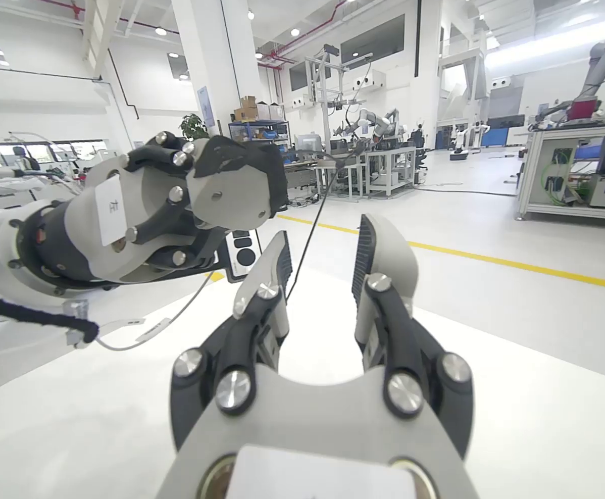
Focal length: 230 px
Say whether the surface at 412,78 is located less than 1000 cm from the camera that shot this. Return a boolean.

True

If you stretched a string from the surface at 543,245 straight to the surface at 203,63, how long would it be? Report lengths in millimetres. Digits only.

5413

